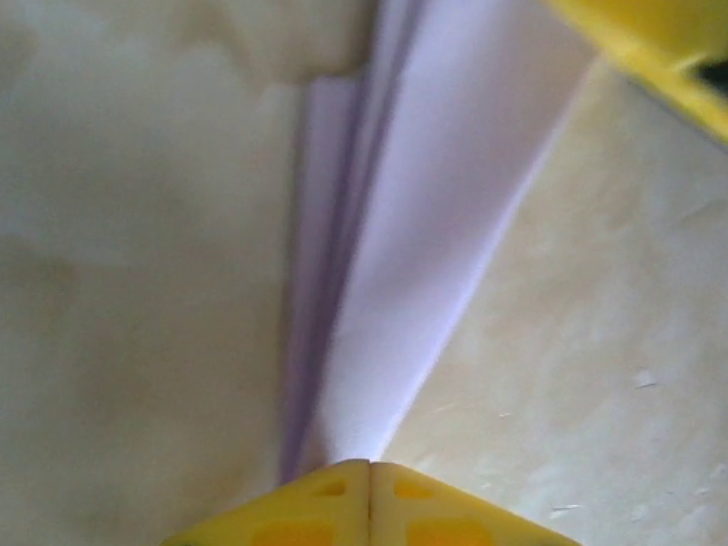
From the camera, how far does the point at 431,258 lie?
9.9cm

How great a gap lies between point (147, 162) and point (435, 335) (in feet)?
0.20

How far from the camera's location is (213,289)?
80mm

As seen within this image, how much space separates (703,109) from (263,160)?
0.06 meters

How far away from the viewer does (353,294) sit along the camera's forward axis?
0.09m

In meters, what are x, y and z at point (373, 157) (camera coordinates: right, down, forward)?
(0.001, -0.018, 0.087)

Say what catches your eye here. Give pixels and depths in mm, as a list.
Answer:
- paper (445,226): 99 mm

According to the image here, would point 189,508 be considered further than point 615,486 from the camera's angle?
No

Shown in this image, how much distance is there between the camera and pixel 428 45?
86 millimetres

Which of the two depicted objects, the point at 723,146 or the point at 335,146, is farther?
the point at 723,146

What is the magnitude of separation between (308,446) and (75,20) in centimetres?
7.2

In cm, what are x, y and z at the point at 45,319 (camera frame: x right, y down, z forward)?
(-4.0, 0.6, 6.9)

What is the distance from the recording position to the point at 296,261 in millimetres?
86

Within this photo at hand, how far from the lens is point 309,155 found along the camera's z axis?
82 mm

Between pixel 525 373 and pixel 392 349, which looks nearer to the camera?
pixel 392 349

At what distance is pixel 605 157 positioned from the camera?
0.12 metres

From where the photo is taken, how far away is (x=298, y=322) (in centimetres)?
8.9

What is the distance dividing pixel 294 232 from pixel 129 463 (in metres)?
0.04
